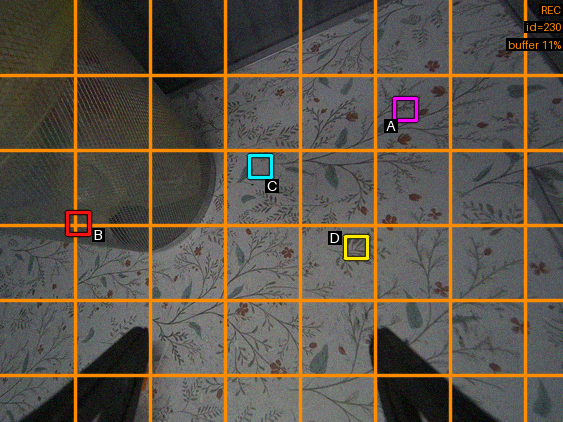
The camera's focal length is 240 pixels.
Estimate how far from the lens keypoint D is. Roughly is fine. Around 294 millimetres
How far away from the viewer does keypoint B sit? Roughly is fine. Around 228 millimetres
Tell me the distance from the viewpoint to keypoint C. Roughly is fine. Around 364 millimetres
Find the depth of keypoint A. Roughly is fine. Around 328 millimetres
